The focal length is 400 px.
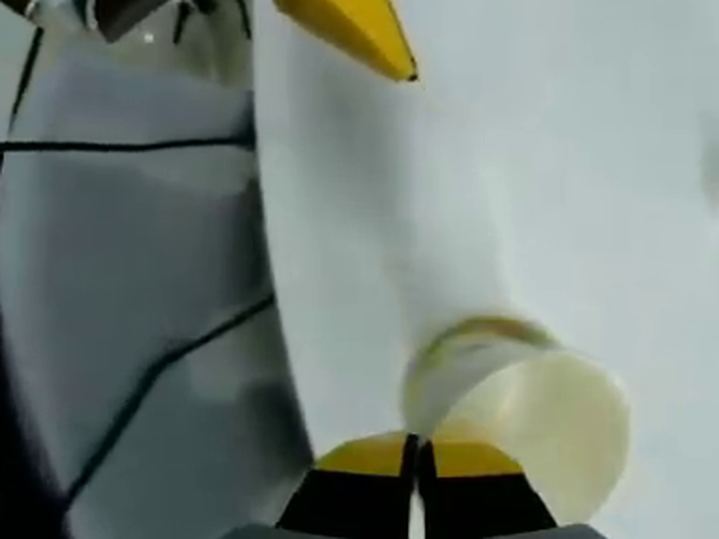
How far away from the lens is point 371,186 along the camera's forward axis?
0.26 metres

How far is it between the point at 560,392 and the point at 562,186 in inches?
7.39

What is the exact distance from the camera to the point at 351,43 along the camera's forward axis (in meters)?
0.09

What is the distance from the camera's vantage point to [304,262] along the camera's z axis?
0.872 ft

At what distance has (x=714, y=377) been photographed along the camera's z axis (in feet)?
0.69

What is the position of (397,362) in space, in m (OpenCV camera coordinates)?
(0.024, 0.060, 0.252)

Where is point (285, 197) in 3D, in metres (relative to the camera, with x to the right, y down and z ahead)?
(-0.052, -0.049, 0.270)

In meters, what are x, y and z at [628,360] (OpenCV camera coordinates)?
(0.184, 0.065, 0.225)

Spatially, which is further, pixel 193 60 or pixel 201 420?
pixel 193 60

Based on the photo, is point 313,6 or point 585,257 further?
point 585,257

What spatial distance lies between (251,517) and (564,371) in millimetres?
268

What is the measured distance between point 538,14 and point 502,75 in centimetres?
7.4

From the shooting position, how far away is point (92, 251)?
0.19 metres

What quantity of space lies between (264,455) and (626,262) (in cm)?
29.9

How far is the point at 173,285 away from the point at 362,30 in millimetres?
207

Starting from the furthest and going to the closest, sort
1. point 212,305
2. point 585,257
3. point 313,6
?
1. point 212,305
2. point 585,257
3. point 313,6

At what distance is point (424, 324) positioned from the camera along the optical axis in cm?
25.0

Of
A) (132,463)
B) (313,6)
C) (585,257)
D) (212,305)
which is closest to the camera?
(313,6)

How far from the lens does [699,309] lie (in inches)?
8.46

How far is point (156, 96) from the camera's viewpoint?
21.9 centimetres

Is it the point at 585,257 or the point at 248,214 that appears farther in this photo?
the point at 248,214

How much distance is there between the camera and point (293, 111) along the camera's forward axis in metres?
0.27
